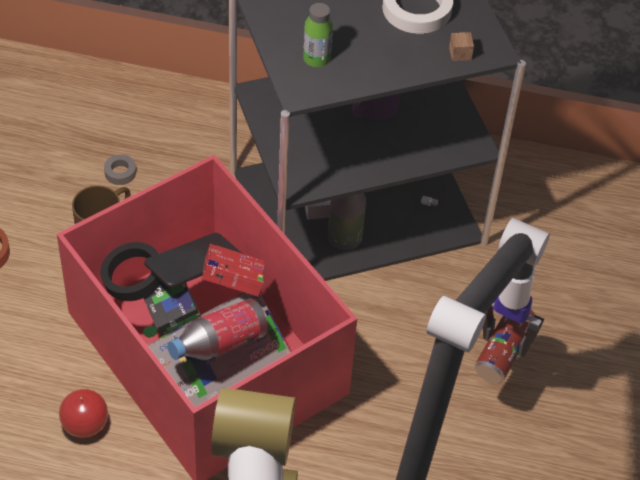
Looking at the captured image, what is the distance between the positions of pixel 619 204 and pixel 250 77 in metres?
0.73

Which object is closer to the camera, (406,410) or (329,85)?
(329,85)

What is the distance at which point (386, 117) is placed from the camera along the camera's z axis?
259.3cm

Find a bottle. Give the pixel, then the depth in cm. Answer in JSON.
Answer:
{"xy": [220, 331], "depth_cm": 236.0}

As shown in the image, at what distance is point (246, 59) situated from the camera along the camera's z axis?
113.78 inches

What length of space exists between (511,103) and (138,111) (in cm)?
79.3

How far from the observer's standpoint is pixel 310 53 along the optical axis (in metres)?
2.33

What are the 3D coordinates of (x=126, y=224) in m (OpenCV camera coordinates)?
(-0.318, -0.026, 2.523)

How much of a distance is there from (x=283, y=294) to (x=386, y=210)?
30.8 centimetres

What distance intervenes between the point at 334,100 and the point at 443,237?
50.9 centimetres

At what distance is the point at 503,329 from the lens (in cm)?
246.3

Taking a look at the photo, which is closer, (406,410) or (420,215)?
(406,410)

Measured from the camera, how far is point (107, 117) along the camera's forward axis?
2.88 metres

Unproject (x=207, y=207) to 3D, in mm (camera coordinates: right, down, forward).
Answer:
(-193, -56, 2635)

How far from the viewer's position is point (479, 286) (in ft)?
6.64

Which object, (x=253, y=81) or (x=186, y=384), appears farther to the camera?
(x=253, y=81)

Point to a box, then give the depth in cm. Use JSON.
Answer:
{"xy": [171, 307], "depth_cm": 246.0}

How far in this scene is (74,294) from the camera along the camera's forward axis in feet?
8.27

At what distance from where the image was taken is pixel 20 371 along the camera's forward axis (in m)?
2.54
